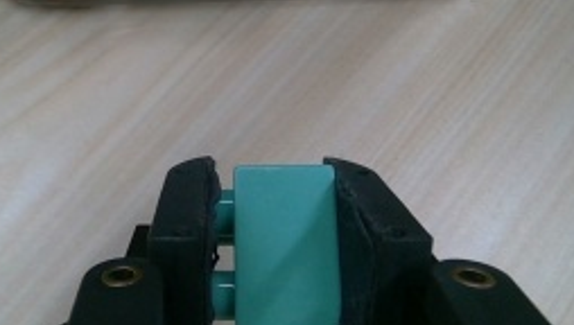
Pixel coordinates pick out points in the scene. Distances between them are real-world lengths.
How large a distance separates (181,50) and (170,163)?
44mm

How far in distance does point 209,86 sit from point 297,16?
45mm

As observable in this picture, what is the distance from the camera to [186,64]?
174 millimetres

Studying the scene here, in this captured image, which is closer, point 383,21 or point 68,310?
point 68,310

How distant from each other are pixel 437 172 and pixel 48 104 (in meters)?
0.134

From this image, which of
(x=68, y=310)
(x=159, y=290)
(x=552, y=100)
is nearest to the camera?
(x=159, y=290)

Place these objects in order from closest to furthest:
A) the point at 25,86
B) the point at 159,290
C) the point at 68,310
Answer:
the point at 159,290
the point at 68,310
the point at 25,86

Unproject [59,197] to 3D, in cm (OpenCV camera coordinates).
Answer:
(-7.3, 1.1, 14.9)

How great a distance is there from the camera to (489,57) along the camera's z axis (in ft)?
0.636

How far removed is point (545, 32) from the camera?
0.202 meters

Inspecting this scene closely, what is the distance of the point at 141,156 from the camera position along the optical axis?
15.9cm

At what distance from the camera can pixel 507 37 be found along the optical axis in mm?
199

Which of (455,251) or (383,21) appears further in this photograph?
(383,21)

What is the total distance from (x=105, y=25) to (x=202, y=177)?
0.109m

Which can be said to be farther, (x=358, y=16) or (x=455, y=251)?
(x=358, y=16)

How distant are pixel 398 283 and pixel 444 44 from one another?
138 mm

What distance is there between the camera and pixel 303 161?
167 mm

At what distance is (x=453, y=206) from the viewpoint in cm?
16.9

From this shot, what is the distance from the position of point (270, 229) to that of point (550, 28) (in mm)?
164

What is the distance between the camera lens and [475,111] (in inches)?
7.26

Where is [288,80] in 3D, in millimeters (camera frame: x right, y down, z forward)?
(0, -29, 178)

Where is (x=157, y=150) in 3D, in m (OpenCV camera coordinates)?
(-0.044, -0.004, 0.160)

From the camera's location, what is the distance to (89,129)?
0.159 m
